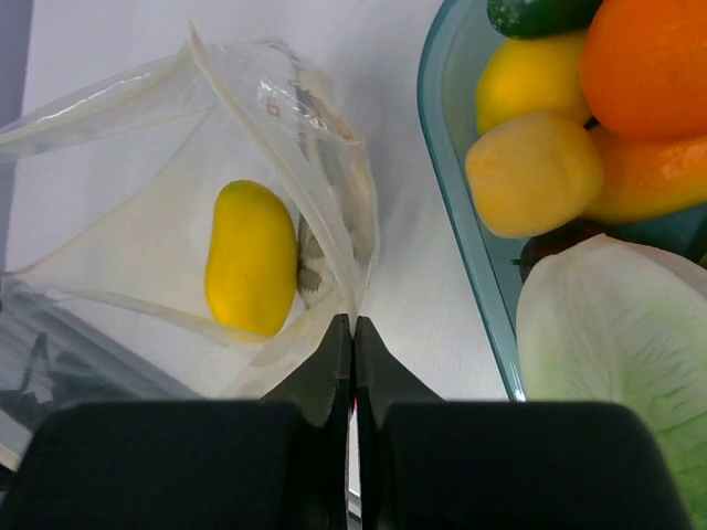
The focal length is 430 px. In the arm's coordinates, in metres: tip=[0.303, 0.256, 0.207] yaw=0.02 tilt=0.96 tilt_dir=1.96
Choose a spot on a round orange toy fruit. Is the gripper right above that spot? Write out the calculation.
Round orange toy fruit: at (644, 54)
Going straight down, the gripper lands at: (474, 296)
Gap right in the image ≈ 0.092 m
Gap up in the image ≈ 0.100 m
Image right, in the arm's axes = (cos(yaw), sin(yaw)) = (cos(0.02), sin(0.02)) = (1.000, 0.020)
Image up, in the arm's axes = (-sin(yaw), cos(yaw)) = (-0.020, 1.000)
Move = gap right × image right + gap up × image up = 0.092 × (1.000, 0.020) + 0.100 × (-0.020, 1.000) = (0.090, 0.102) m
Goal = tip + move = (0.303, 0.256) + (0.090, 0.102) = (0.393, 0.358) m
Distance to move = √(0.090² + 0.102²) = 0.136 m
Lined up (within 0.02 m)? 0.136 ≥ 0.02, so no
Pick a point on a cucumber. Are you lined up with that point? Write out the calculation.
Cucumber: at (519, 19)
Going straight down, the gripper lands at: (474, 296)
Gap right in the image ≈ 0.045 m
Gap up in the image ≈ 0.140 m
Image right, in the arm's axes = (cos(yaw), sin(yaw)) = (cos(0.02), sin(0.02)) = (1.000, 0.020)
Image up, in the arm's axes = (-sin(yaw), cos(yaw)) = (-0.020, 1.000)
Move = gap right × image right + gap up × image up = 0.045 × (1.000, 0.020) + 0.140 × (-0.020, 1.000) = (0.042, 0.141) m
Goal = tip + move = (0.303, 0.256) + (0.042, 0.141) = (0.345, 0.397) m
Distance to move = √(0.042² + 0.141²) = 0.147 m
Lined up (within 0.02 m)? 0.147 ≥ 0.02, so no
